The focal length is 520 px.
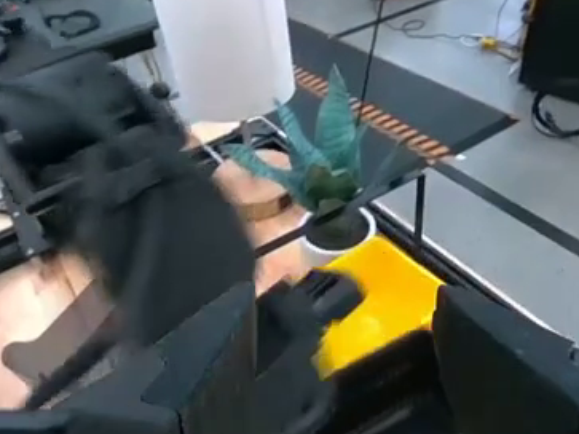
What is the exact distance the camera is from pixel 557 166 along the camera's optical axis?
7.036 ft

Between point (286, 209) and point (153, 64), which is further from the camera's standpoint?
point (153, 64)

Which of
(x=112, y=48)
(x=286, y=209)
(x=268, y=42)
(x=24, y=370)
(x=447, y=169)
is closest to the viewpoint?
(x=24, y=370)

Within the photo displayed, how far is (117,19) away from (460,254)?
1.341m

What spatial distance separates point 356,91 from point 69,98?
9.055ft

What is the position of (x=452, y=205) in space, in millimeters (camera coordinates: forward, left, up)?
(2048, -648, 48)

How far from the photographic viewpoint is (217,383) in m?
0.071

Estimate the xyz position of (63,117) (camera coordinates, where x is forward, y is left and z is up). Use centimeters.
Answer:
(25.6, 11.1, 4.9)

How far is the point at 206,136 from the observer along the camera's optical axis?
37.78 inches

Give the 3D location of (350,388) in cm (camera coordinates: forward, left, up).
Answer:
(41.3, -4.8, -13.7)

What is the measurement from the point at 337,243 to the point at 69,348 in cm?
33.8

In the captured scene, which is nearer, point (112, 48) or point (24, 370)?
point (24, 370)

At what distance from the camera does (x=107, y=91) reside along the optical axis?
0.886ft

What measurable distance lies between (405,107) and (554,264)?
3.992 ft

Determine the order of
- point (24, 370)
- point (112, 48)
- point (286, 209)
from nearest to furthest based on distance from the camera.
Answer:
point (24, 370), point (286, 209), point (112, 48)

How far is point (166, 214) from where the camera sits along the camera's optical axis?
207 mm

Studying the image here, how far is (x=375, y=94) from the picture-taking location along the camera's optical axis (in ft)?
9.255

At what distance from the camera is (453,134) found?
241.3 cm

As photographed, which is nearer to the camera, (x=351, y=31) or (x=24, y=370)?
(x=24, y=370)

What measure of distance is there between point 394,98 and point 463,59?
61.4cm

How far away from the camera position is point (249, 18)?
0.600m

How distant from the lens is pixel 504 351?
0.249 feet

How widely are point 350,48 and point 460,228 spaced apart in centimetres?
185.7
